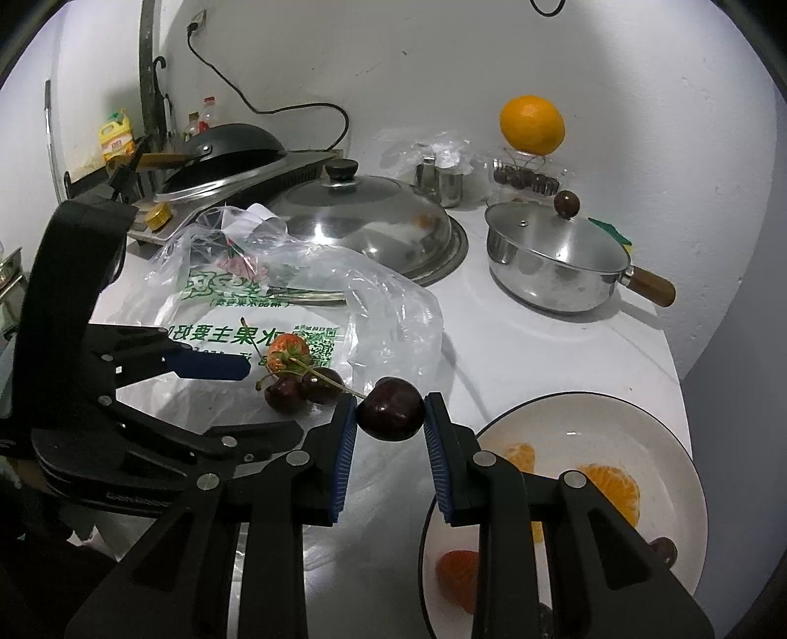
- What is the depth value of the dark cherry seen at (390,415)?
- 11.0 cm.
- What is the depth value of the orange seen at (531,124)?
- 29.7 cm.
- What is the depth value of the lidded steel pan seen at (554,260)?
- 22.6 cm.
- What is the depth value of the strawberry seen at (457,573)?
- 9.3 cm.
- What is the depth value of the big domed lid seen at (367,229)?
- 31.2 cm.
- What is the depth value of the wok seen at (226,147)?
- 45.0 cm.
